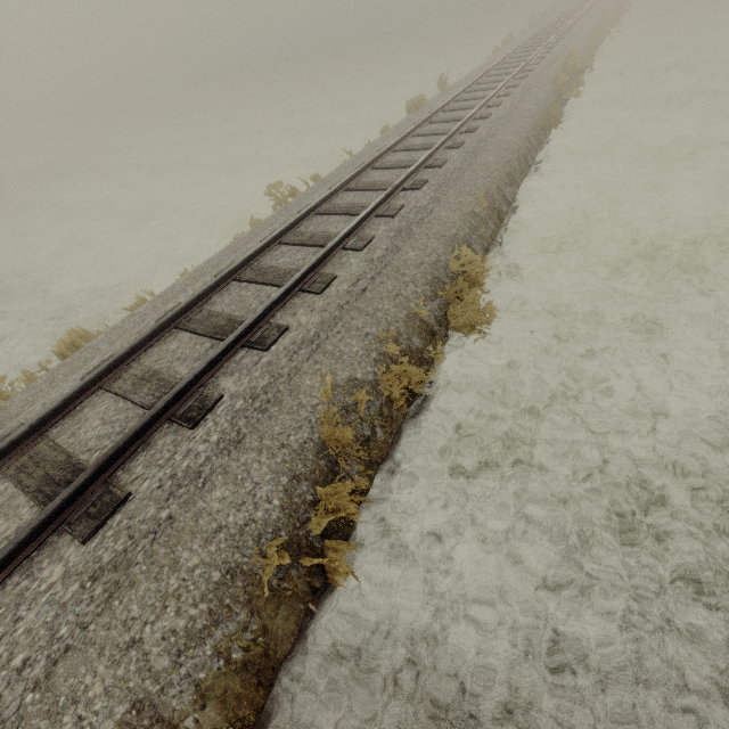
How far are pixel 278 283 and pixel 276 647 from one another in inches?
199

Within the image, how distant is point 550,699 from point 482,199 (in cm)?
803

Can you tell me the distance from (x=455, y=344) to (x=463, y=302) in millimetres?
672

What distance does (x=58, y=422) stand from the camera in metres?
4.85

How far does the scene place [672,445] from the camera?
418 centimetres

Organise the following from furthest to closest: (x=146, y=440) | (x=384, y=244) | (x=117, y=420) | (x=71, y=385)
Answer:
(x=384, y=244)
(x=71, y=385)
(x=117, y=420)
(x=146, y=440)

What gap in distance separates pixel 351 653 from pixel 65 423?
4.49 meters

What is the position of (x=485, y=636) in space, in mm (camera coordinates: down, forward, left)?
(2373, 3184, -1060)

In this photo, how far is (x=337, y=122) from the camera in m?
21.7

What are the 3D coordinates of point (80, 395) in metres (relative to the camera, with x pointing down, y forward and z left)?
(0.43, 4.98, 3.89)

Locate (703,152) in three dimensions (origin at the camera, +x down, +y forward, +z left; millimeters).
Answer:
(-5851, 10039, -9333)

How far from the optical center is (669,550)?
3438mm

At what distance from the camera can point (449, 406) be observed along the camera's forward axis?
5125 mm

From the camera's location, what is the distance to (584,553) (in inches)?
139

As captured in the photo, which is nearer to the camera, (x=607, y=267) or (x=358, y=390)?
(x=358, y=390)

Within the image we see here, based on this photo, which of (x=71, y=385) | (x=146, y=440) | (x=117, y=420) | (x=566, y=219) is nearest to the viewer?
(x=146, y=440)

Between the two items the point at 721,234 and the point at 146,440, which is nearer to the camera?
the point at 146,440

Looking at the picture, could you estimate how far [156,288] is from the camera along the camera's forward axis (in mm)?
9477

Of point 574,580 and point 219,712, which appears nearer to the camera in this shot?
point 219,712

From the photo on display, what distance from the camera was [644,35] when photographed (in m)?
23.4

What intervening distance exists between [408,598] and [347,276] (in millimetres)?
4661

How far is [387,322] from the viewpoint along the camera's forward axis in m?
5.34
